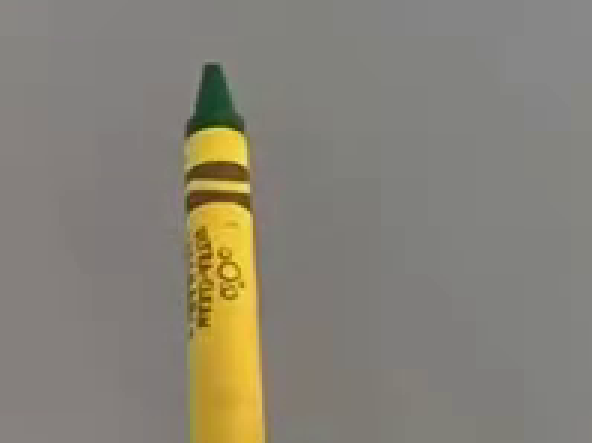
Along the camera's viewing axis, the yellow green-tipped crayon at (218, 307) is 10.9 centimeters out.
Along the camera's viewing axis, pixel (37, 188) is 18.4 centimeters out.
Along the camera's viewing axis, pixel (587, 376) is 21.2 centimeters out.
